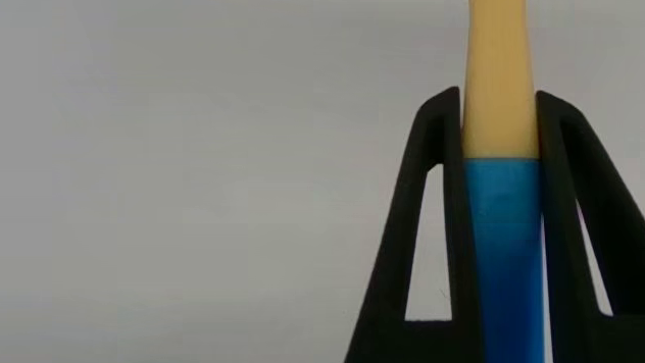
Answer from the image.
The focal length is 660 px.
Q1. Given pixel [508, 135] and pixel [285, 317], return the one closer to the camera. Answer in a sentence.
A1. Checking pixel [508, 135] against pixel [285, 317], the one with less depth is pixel [508, 135].

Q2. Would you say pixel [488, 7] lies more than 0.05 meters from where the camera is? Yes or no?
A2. yes

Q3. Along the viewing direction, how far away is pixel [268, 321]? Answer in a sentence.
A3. Seen from the camera, pixel [268, 321] lies at a depth of 0.249 meters.

